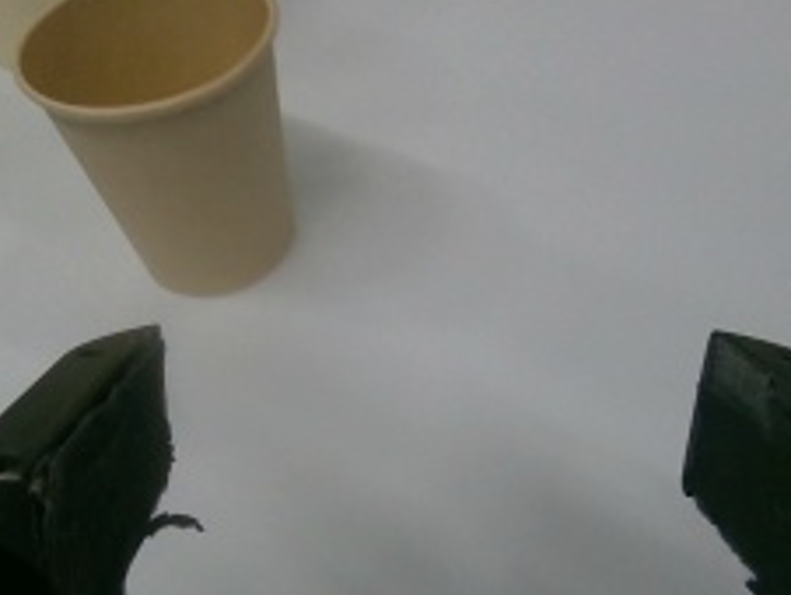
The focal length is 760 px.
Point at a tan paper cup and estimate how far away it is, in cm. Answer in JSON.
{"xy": [145, 54], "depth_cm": 24.3}
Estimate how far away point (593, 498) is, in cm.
19.8
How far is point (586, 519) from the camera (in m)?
0.20
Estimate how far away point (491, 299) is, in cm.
24.2
